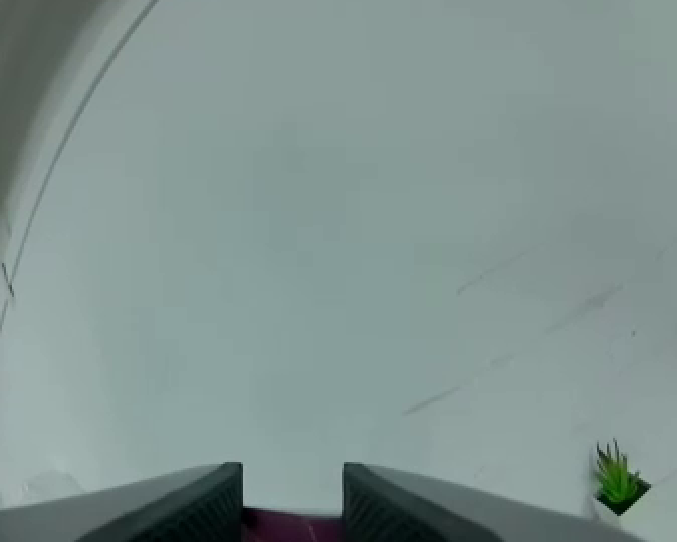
Question: how far behind the spot at (503,354), depth-wise, is the spot at (23,322), in centimeters? Return JSON.
Answer: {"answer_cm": 48.6}

Question: Could you check which is nearer to the camera, the spot at (203,424) or the spot at (41,430)? Return JSON.
Answer: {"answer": "spot at (203,424)"}

Question: camera distance: the spot at (179,163) less than the spot at (364,394)? Return JSON.
Answer: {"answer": false}

Question: From where this photo was taken, how far away is the spot at (342,191), in centimeters? Return JSON.
Answer: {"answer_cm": 45.2}

Question: Between the spot at (23,322) and the spot at (179,163), what's the distance, in centimeters? Return JSON.
Answer: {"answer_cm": 115.3}

Question: Distance, the spot at (342,191) to the spot at (364,394), in centimeters? Return JSON.
Answer: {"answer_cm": 30.6}

